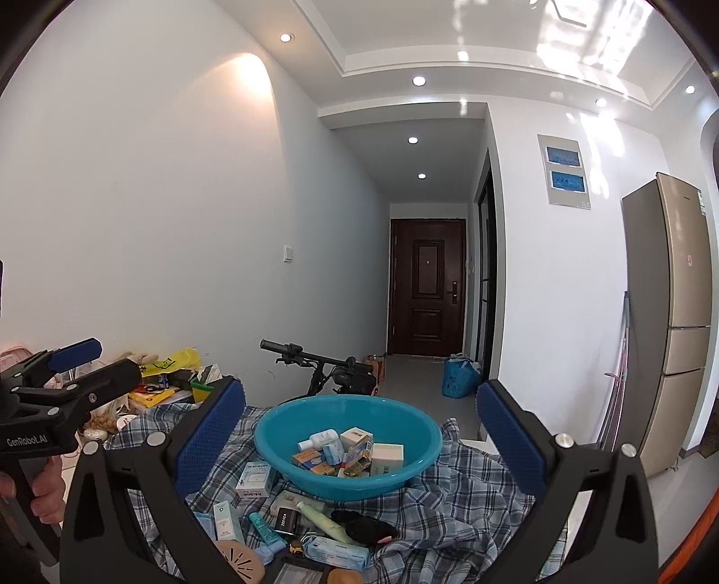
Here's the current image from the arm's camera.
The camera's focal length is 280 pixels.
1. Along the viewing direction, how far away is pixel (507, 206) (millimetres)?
Approx. 1420 mm.
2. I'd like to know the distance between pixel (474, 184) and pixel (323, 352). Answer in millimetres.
Approx. 2486 mm.
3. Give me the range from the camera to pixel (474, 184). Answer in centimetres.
Approx. 281.6 cm.
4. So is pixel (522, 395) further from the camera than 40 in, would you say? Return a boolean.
True
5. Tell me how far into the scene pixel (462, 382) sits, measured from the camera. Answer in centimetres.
Approx. 258.5 cm.
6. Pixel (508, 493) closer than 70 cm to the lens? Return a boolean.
True
